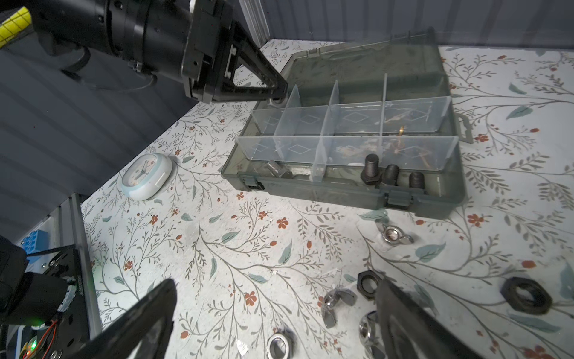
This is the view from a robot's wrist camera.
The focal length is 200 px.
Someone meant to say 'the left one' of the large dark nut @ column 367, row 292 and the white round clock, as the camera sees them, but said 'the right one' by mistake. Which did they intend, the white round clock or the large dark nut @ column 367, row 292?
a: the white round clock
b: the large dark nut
a: the white round clock
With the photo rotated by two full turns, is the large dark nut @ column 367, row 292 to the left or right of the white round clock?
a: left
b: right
b: right
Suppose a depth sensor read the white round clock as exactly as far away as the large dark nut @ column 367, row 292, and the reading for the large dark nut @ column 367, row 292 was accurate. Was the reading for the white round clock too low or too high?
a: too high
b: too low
b: too low
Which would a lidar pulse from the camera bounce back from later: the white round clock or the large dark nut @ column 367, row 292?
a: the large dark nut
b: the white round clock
b: the white round clock
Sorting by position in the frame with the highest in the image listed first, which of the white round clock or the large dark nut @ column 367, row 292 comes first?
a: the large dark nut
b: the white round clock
b: the white round clock
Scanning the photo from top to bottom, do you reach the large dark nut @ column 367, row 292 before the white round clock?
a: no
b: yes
a: no
